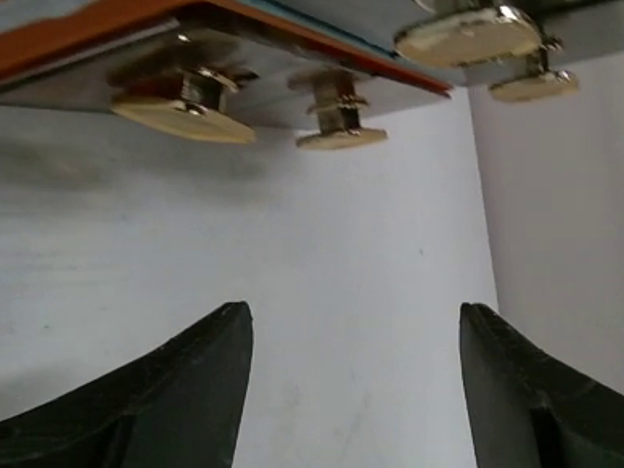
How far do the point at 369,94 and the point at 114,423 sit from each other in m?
0.165

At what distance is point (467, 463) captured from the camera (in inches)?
16.82

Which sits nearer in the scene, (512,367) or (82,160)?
(512,367)

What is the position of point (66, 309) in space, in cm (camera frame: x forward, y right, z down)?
(17.3, -6.5, 2.0)

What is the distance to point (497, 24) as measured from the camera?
11.9 centimetres

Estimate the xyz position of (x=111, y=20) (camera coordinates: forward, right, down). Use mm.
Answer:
(125, -38, -41)

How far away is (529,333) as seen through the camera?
55.7 centimetres

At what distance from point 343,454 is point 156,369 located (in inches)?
7.95

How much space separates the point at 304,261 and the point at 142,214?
9.6cm

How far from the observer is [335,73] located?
18.6 centimetres

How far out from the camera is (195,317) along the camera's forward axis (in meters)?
0.215

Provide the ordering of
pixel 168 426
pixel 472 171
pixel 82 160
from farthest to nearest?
pixel 472 171, pixel 82 160, pixel 168 426

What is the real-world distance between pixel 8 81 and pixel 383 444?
24.9 centimetres

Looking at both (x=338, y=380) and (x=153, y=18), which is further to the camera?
(x=338, y=380)

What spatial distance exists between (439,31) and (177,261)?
0.125m

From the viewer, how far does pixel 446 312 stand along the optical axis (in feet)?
1.424

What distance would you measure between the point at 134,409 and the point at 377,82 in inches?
5.77

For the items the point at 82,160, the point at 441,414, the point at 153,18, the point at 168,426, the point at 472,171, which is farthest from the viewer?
the point at 472,171

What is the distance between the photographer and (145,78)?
160mm

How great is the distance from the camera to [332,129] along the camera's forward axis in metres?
0.226

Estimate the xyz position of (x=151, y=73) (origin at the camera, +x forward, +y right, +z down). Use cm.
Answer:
(15.5, -3.8, -3.8)

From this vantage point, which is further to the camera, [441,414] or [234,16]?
[441,414]

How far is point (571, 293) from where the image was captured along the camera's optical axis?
0.539 metres
